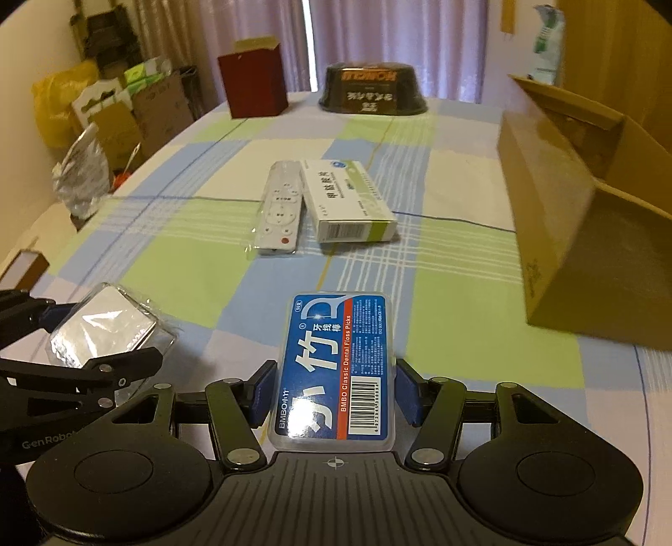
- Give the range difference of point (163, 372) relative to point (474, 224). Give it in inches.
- roughly -3in
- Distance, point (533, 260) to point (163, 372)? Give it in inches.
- roughly 12in
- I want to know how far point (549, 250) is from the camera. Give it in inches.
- roughly 7in
